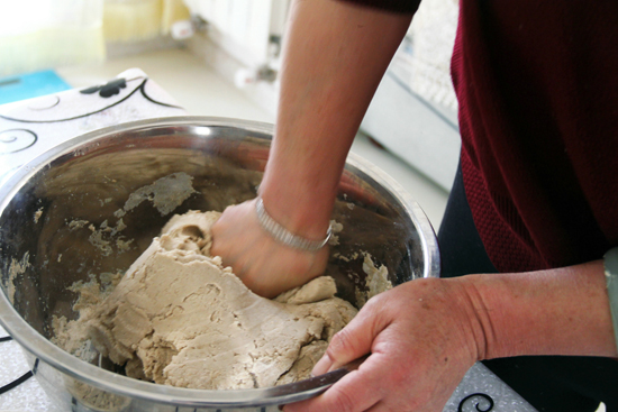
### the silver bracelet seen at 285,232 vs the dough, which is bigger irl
dough

